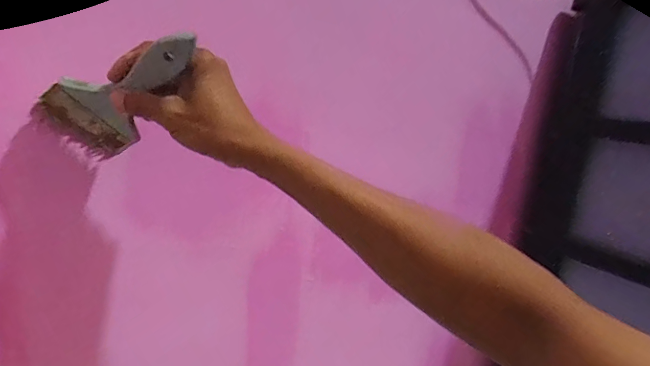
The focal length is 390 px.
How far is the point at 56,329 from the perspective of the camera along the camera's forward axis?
1.334 feet

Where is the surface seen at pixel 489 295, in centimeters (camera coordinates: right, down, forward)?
(10.6, 7.3, 25.4)

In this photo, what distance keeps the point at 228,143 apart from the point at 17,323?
0.985ft

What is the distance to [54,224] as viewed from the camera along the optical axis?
0.39 m

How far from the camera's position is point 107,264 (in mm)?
422

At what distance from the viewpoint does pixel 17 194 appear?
370 millimetres

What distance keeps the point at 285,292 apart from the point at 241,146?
325 millimetres

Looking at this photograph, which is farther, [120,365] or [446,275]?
[120,365]

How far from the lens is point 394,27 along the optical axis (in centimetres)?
80.2

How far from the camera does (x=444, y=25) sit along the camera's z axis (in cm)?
69.6

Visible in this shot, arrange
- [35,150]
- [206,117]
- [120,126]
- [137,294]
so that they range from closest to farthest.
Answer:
[206,117] < [120,126] < [35,150] < [137,294]

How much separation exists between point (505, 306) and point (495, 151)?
571 mm

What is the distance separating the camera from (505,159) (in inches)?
28.98

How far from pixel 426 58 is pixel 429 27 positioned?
0.06m

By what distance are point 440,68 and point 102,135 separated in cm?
62.3

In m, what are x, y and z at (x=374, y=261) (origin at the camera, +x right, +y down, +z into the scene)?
(0.037, 0.059, 0.294)

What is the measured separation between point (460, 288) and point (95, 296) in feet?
1.24

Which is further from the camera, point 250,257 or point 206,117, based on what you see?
point 250,257

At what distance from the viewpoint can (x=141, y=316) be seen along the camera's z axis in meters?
0.46

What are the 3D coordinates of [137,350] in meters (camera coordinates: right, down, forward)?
(-0.224, 0.201, 0.468)

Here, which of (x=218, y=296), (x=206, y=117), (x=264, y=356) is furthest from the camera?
(x=264, y=356)

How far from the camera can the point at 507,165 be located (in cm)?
73.4

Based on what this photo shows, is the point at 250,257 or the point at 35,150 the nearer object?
the point at 35,150
